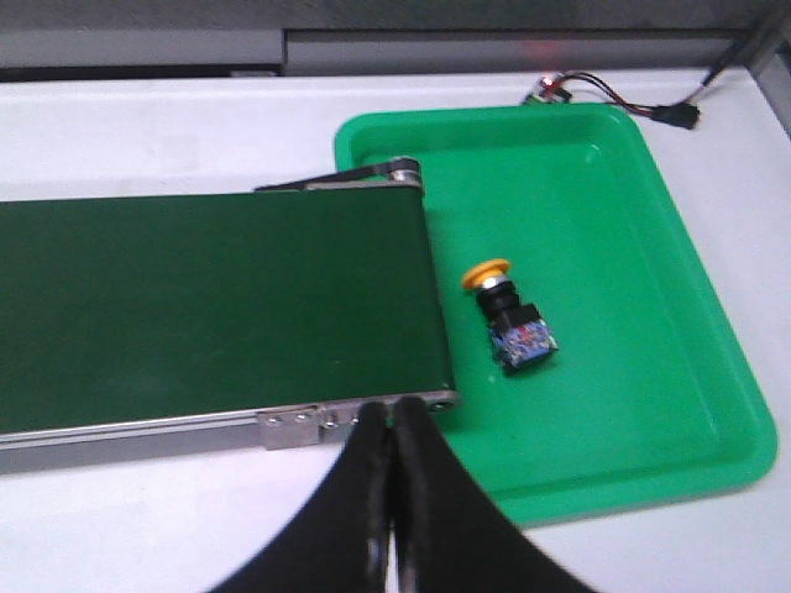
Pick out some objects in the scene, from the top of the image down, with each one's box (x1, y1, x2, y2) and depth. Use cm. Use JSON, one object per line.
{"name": "black cable connector", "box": [650, 101, 700, 130], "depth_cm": 57.0}
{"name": "green tray", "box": [336, 104, 776, 524], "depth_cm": 42.6}
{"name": "dark green board", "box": [0, 187, 452, 435], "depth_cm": 34.5}

